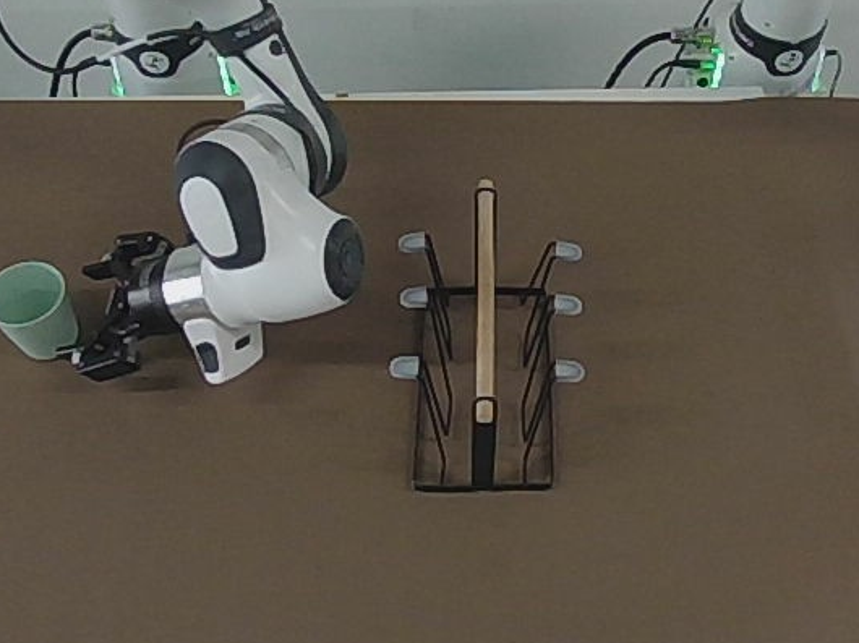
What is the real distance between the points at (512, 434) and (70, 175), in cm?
61.0
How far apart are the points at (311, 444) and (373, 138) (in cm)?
41.5
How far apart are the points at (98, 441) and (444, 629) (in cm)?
38.3
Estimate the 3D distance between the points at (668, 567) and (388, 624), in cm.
25.7
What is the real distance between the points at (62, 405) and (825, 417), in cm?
76.1
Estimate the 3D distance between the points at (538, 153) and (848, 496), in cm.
52.4
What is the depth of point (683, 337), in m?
1.047
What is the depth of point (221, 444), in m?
0.964
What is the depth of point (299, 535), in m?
0.915
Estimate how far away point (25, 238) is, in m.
1.107
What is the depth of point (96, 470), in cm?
94.5
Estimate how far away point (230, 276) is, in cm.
85.5
